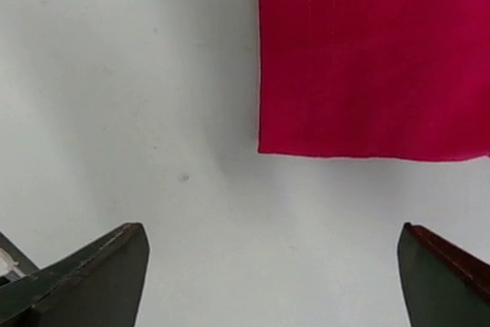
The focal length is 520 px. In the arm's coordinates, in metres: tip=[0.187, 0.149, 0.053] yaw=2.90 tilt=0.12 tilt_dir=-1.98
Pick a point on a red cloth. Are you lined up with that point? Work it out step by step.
Red cloth: pixel (464, 3)
Where the gripper would land: (267, 129)
Gap right in the picture ≈ 0.059 m
Gap up in the picture ≈ 0.048 m
Picture right, in the arm's axes = (cos(yaw), sin(yaw)) = (cos(2.90), sin(2.90)) = (-0.971, 0.239)
Picture up, in the arm's axes = (-sin(yaw), cos(yaw)) = (-0.239, -0.971)
Move = gap right * picture right + gap up * picture up = 0.059 * (-0.971, 0.239) + 0.048 * (-0.239, -0.971) = (-0.069, -0.033) m
Target = tip + move = (0.187, 0.149) + (-0.069, -0.033) = (0.118, 0.116) m
Distance to move = sqrt((-0.069)^2 + (-0.033)^2) = 0.076 m
Lined up (within 0.02 m)? 0.076 >= 0.02, so no
